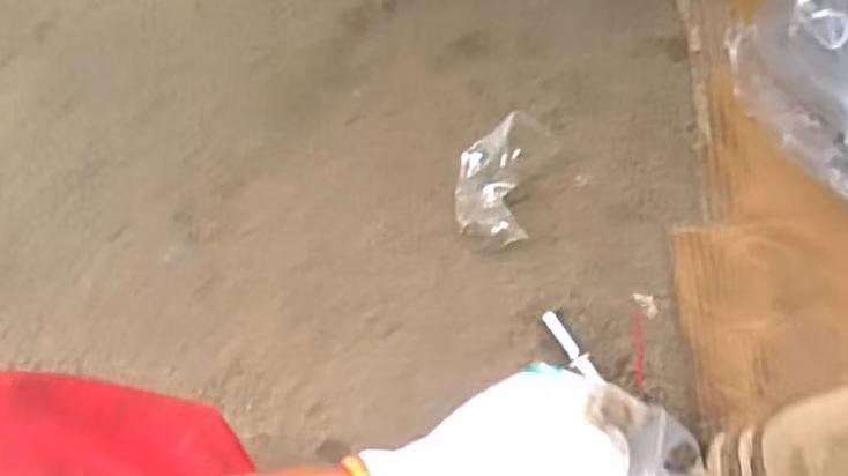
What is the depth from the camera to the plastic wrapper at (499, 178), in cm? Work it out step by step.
Edge pixels: (528, 114), (482, 245)
Actual span across the line of sight ≈ 10.9 cm
Span in the image = √((528 − 482)² + (245 − 114)²) = 139 px
Focal length ≈ 840 px
Distance from the camera = focal length × actual span ÷ span in the image = 840 × 10.9 ÷ 139 = 65.9 cm
